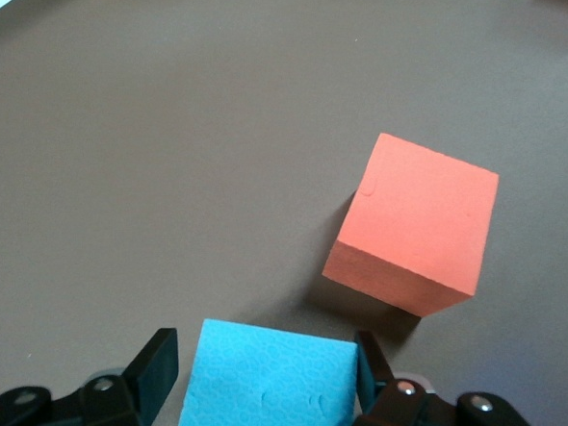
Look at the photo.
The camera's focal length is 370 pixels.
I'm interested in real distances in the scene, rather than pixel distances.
* **the spot at (216, 255) → the spot at (350, 216) length:** 9.0 centimeters
* **range to the spot at (417, 95):** 26.8 centimeters
* **the spot at (162, 207)/the spot at (400, 235) farther from lens:** the spot at (162, 207)
